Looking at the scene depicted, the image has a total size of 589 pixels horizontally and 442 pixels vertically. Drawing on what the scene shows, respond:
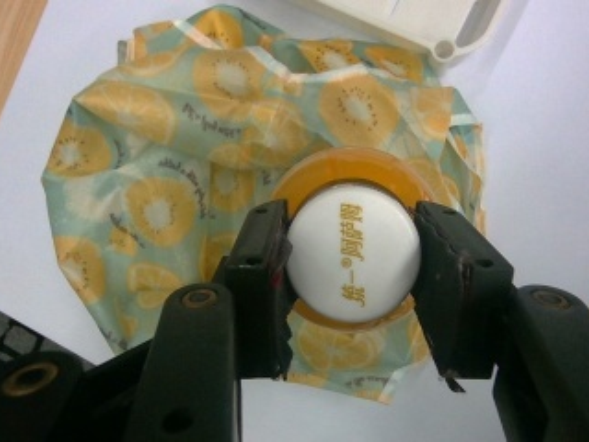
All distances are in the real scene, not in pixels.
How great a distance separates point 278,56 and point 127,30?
17.1cm

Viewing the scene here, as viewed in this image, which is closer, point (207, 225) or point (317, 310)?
point (317, 310)

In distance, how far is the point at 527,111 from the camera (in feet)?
0.948

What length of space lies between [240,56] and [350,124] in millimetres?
76

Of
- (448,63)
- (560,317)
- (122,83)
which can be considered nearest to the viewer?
(560,317)

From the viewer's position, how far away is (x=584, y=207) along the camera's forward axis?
0.934 feet

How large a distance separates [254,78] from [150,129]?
0.068 metres

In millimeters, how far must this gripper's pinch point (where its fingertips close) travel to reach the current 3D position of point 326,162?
25

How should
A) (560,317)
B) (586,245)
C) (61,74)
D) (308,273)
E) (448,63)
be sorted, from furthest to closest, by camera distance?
(61,74)
(586,245)
(448,63)
(308,273)
(560,317)

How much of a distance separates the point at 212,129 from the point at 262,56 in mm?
52

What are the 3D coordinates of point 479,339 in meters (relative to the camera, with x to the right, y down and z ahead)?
(0.035, 0.023, 0.074)

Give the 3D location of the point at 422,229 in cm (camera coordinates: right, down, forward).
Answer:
(3.1, 0.2, 9.4)

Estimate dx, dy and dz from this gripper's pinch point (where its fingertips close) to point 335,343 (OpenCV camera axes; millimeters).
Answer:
(8, 61, 108)

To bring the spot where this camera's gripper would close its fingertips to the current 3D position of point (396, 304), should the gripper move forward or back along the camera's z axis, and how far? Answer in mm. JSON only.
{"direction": "back", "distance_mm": 19}

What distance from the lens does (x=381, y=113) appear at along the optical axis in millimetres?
234

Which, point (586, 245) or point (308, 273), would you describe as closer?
point (308, 273)

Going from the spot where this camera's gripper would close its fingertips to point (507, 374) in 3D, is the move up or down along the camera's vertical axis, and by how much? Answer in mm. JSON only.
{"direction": "down", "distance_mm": 20}

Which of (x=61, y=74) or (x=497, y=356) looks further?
(x=61, y=74)

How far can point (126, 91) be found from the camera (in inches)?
9.03

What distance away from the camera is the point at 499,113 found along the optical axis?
0.292 meters

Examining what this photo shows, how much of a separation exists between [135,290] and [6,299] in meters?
0.159

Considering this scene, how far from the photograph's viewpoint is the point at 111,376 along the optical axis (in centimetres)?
6.7

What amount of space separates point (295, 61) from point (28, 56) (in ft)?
0.851

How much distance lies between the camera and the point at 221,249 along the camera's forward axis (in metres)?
0.312

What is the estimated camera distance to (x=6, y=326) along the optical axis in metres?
1.116

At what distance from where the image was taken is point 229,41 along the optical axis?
27.3 cm

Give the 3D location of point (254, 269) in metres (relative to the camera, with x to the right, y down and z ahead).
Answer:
(-0.007, 0.009, 0.076)
